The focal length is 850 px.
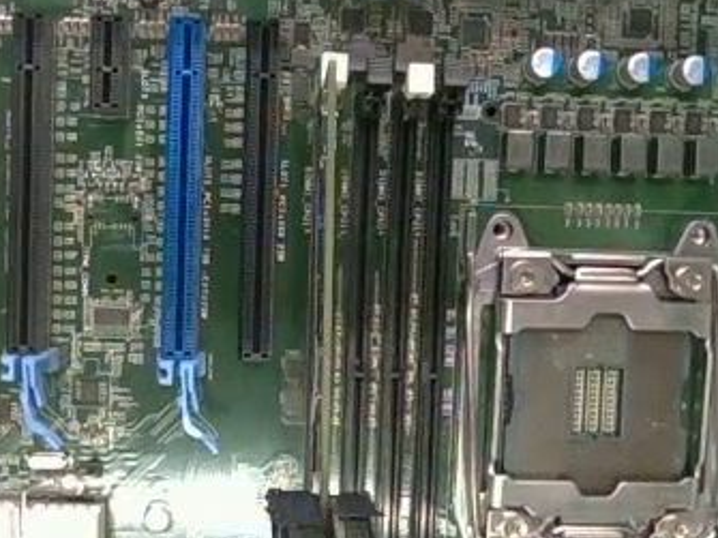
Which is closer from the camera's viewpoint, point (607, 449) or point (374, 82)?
point (374, 82)

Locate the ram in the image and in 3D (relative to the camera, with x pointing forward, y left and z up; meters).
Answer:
(328, 290), at (0.232, 0.009, -0.006)

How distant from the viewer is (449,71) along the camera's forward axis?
0.704ft

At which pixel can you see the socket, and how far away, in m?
(601, 386), 0.241 m

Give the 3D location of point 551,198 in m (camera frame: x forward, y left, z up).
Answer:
(0.238, -0.053, 0.020)

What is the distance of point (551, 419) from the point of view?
9.45 inches

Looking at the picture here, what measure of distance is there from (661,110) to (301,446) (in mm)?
137

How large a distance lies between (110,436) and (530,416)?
0.12 meters

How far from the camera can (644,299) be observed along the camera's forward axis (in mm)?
236

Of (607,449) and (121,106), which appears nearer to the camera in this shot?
(121,106)

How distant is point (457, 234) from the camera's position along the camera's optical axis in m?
0.24

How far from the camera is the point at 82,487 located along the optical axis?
0.750ft

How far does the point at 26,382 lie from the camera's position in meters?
0.21

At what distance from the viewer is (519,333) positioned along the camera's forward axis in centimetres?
23.6

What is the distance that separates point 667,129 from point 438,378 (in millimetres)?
94

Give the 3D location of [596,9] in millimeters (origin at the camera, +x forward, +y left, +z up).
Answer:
(237, -65, 72)

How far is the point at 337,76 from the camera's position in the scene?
0.21m

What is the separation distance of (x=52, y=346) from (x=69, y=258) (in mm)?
25

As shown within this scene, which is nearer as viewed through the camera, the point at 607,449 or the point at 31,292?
the point at 31,292
